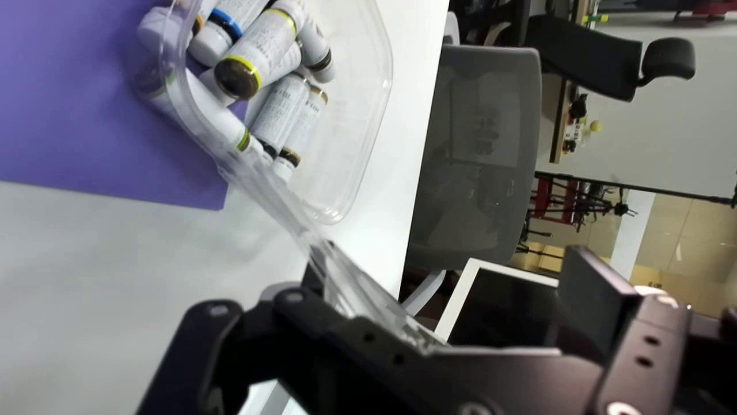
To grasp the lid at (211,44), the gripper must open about 2.1 centimeters.
